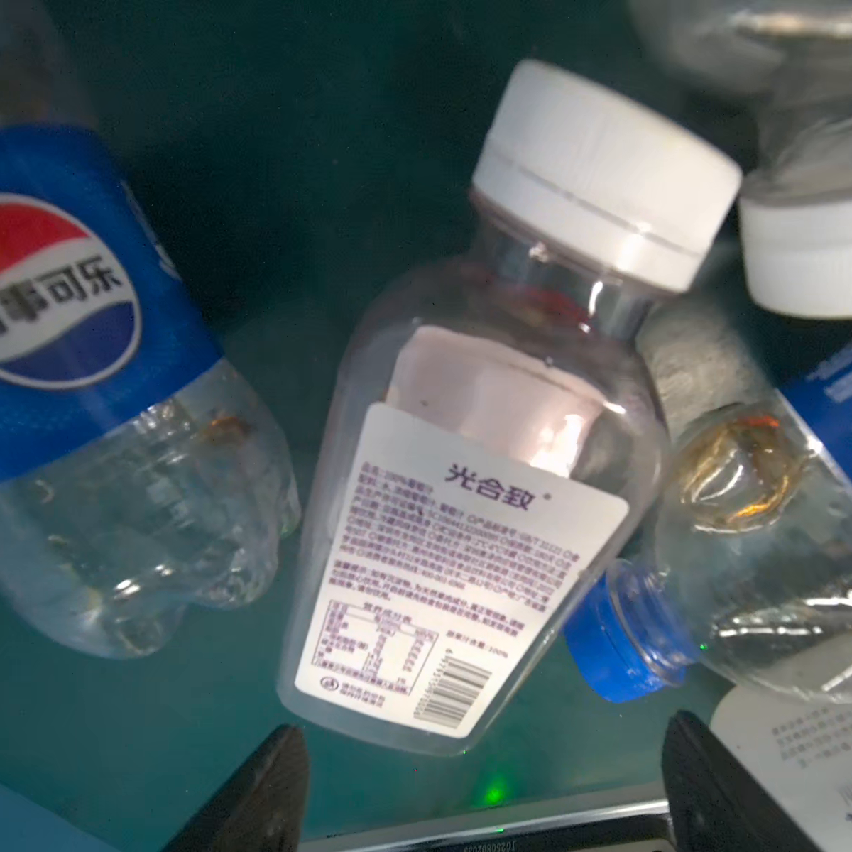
Q: Is it false that the blue-capped bottle at column 10, row 344 sits left of the photo's centre?
a) no
b) yes
A: a) no
Q: If the items were numbered upward starting from the bottom of the picture, which of the white cap at column 587, row 167 or the blue-capped bottle at column 10, row 344 gets the smaller number?
a) the blue-capped bottle
b) the white cap
A: a) the blue-capped bottle
Q: Sweeping the gripper from the image's left edge toward its right edge, which object does it meet first, the blue-capped bottle at column 10, row 344 or the white cap at column 587, row 167?
a) the blue-capped bottle
b) the white cap
A: a) the blue-capped bottle
